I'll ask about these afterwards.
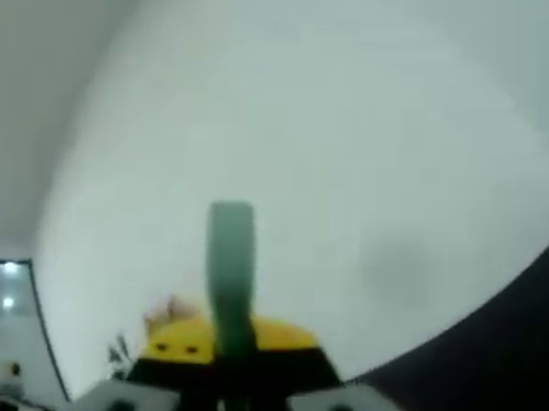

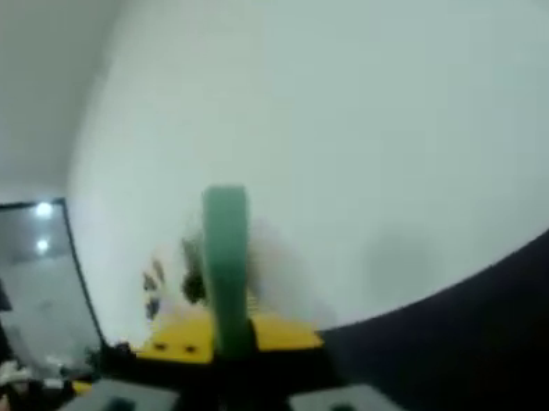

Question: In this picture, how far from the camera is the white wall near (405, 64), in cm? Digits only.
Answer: 43.0

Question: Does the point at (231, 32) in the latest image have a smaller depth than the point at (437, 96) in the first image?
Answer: no

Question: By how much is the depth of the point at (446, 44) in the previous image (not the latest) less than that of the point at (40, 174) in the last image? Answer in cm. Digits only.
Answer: 146.3

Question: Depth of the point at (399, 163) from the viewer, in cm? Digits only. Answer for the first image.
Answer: 48.0

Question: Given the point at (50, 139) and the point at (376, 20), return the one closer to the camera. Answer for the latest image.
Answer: point at (376, 20)

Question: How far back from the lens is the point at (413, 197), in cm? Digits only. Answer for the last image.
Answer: 47.0

